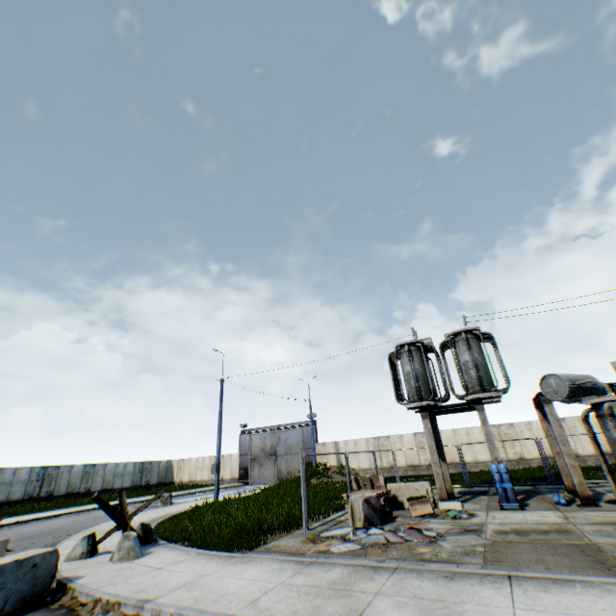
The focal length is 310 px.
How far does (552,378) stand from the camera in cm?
952

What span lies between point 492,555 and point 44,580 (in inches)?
368

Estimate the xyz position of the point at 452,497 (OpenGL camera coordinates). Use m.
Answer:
(6.29, -8.21, -13.38)

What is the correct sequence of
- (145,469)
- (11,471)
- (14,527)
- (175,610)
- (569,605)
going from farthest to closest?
(145,469)
(11,471)
(14,527)
(175,610)
(569,605)

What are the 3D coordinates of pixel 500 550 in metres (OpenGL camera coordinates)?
(4.08, -5.15, -6.55)

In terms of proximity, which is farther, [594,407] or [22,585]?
[594,407]

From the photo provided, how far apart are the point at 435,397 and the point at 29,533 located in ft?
66.6

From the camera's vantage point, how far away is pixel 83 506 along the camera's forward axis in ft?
78.1

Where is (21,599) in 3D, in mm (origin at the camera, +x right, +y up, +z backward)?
(-5662, -5757, -6090)

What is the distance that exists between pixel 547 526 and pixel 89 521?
21.7 meters

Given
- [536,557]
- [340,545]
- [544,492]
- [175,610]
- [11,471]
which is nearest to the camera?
[175,610]

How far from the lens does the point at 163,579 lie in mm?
6383

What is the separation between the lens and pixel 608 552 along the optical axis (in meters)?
5.90

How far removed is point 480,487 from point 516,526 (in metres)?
9.71

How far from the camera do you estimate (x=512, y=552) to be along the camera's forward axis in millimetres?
6316

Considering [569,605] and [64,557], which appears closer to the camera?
[569,605]

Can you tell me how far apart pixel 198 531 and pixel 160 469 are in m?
38.0

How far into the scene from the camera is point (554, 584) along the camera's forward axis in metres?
4.78

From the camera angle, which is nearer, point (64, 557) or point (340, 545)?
point (340, 545)

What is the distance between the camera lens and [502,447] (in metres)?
26.8

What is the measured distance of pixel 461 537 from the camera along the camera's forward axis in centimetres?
768

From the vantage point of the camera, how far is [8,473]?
29.0 m

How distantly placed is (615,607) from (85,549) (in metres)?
11.6
